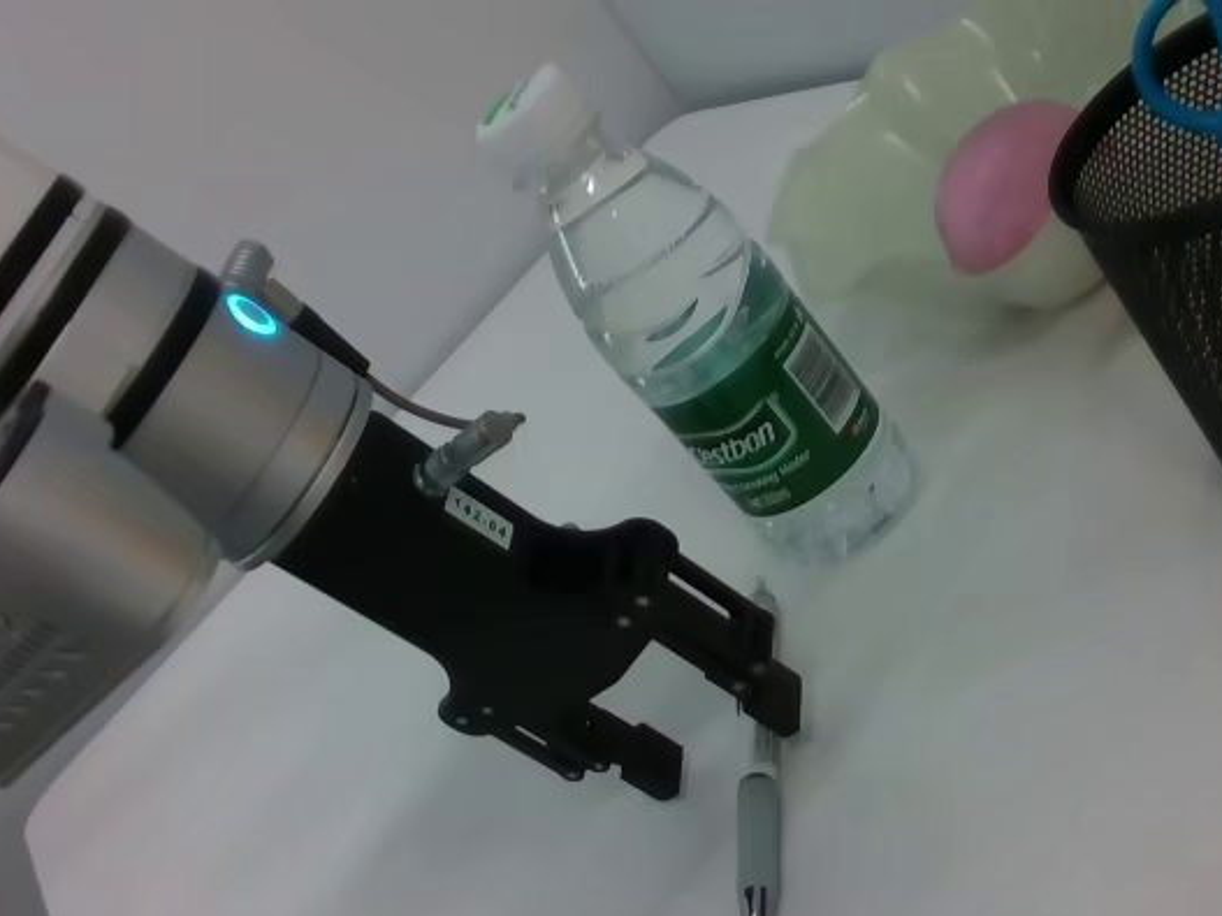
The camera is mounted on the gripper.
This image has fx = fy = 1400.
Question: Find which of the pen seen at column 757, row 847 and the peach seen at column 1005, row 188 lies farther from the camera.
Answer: peach

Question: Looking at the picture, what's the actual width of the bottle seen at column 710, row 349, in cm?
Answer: 5.9

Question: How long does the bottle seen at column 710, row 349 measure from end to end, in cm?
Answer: 17.9

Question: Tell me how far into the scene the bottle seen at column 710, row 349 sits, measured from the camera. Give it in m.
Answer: 0.420

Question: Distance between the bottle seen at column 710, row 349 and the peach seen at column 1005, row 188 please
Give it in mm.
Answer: 119

